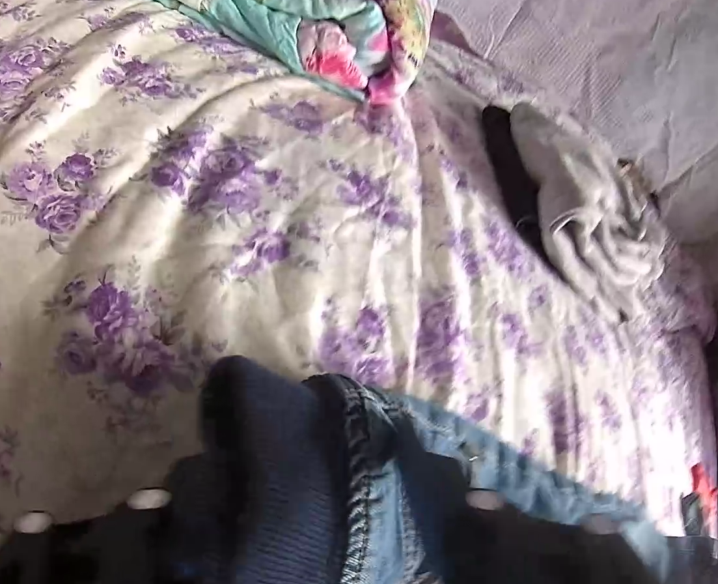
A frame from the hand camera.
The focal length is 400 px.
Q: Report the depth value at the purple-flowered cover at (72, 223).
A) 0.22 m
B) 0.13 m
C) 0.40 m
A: B) 0.13 m
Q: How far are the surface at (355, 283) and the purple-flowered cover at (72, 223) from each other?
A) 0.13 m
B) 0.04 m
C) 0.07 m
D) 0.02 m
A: A) 0.13 m
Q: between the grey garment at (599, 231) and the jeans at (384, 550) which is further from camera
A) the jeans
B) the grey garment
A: B) the grey garment
